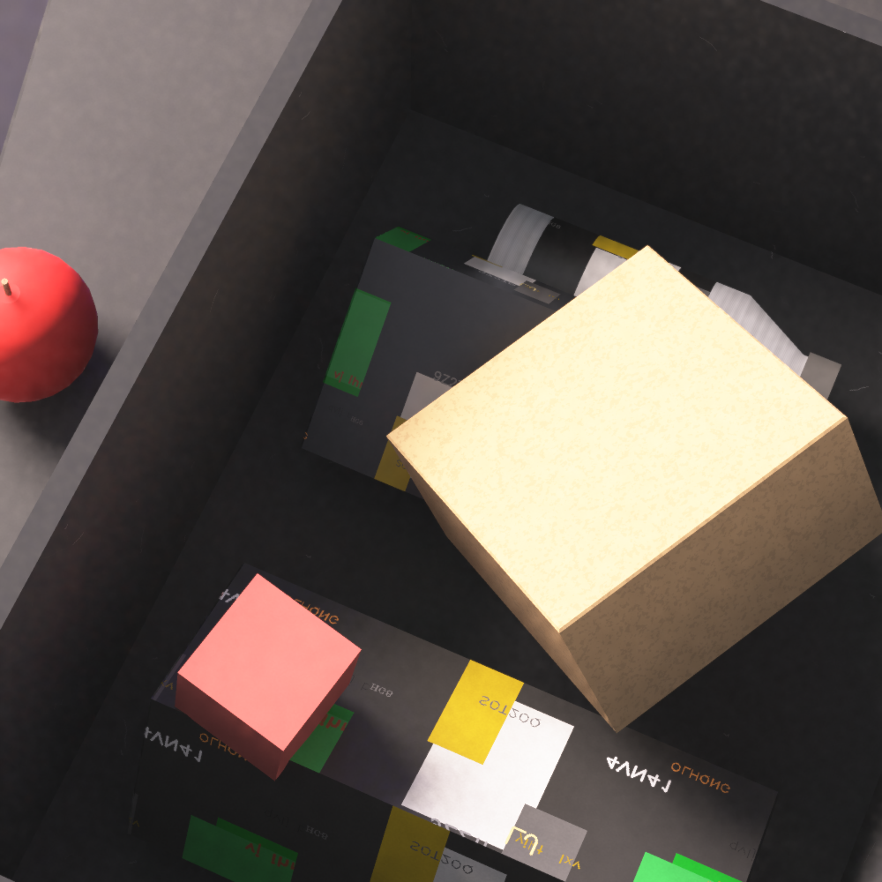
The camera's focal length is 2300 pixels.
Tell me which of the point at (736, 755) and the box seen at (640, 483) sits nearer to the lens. The box seen at (640, 483).
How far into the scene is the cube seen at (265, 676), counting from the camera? 0.739 m.
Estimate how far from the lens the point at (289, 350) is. 0.935 m.
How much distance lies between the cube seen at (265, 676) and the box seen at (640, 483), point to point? 0.136 m.
